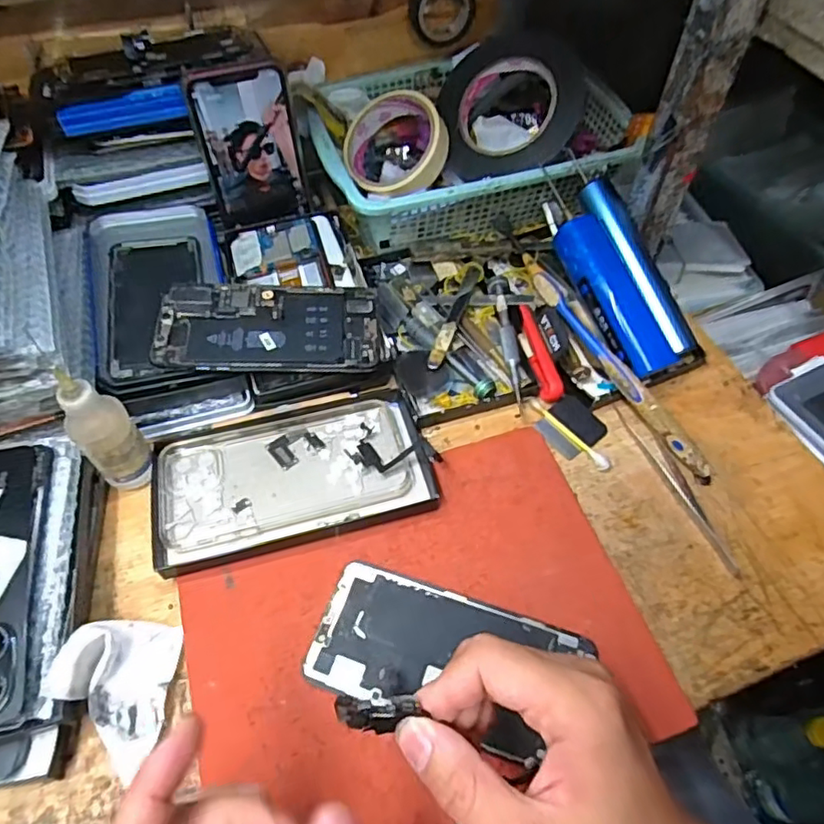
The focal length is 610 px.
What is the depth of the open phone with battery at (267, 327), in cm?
44.1
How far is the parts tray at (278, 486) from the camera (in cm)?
41.5
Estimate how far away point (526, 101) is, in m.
0.51
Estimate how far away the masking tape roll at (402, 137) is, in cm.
53.5
